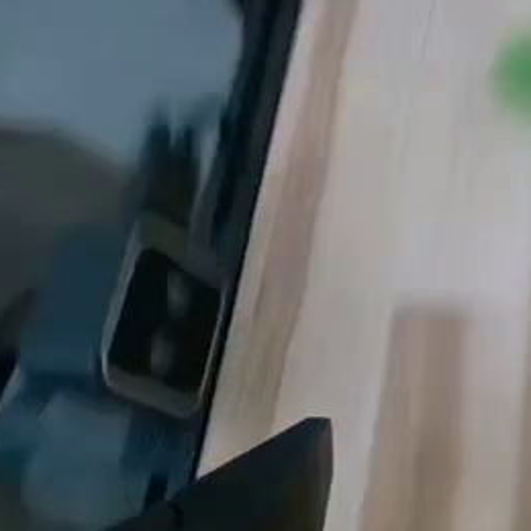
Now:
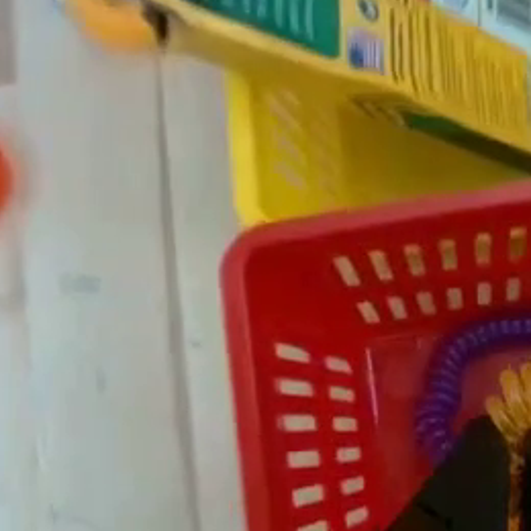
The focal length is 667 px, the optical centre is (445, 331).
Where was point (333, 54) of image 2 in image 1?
out of view
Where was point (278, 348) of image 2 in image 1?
out of view
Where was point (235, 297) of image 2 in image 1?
out of view
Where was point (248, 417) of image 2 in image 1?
out of view
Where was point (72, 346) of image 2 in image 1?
out of view
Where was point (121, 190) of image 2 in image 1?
out of view
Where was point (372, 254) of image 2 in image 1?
out of view
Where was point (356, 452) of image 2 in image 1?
out of view
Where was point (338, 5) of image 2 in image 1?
out of view
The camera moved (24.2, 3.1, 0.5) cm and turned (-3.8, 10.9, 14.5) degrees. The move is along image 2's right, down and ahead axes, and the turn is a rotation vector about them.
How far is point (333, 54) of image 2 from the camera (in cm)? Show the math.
Same point in image 1: out of view, so can't triangulate
Estimated depth ≈ 13.0 cm
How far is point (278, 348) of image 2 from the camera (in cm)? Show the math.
Same point in image 1: out of view, so can't triangulate
Estimated depth ≈ 12.6 cm
